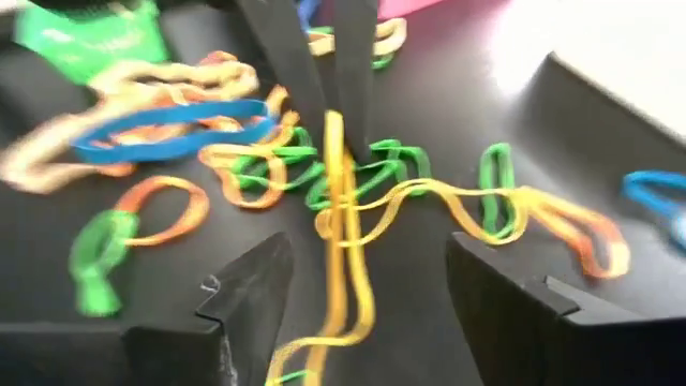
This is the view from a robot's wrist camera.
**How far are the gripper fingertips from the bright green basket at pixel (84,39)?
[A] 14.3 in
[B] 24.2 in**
A

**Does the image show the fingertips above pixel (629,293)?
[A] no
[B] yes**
B

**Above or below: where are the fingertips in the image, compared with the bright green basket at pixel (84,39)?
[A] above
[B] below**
B

